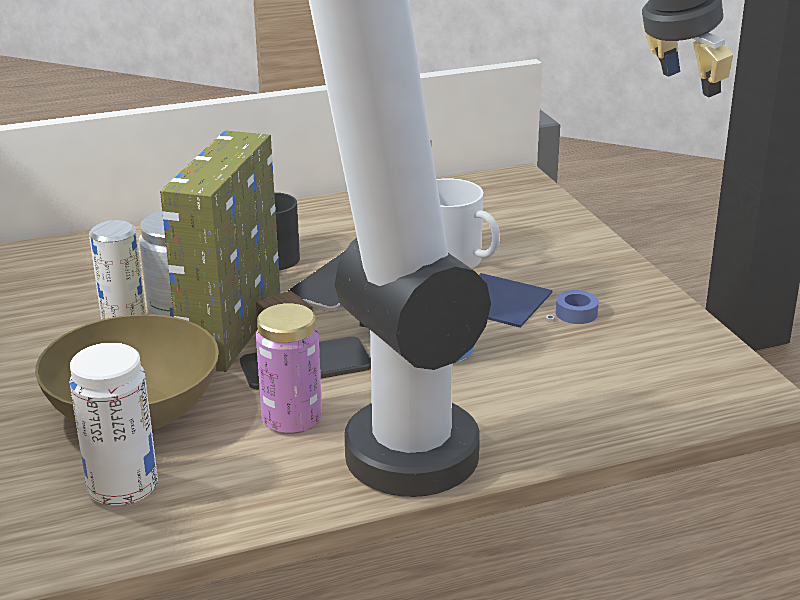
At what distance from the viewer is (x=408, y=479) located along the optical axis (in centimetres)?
120.3

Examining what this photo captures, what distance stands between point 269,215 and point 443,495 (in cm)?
44.8

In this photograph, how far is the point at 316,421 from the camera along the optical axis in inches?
51.81

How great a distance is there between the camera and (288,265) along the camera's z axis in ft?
5.385

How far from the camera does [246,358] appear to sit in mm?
1430

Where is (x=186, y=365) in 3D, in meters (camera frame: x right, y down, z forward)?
(-0.236, 0.072, 1.386)

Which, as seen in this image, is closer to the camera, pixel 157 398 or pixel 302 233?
pixel 157 398

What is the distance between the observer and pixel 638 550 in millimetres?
2109

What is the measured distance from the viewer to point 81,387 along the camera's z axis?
1149 mm

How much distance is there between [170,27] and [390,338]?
324.8 centimetres

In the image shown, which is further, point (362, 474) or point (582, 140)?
point (582, 140)

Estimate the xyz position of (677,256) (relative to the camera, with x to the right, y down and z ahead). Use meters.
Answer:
(0.679, -0.106, 3.064)

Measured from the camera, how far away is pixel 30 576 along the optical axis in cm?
112.1

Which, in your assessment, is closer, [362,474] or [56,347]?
[362,474]

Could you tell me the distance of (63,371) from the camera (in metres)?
1.355

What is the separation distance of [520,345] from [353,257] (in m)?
0.354

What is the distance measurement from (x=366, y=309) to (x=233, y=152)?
354 mm
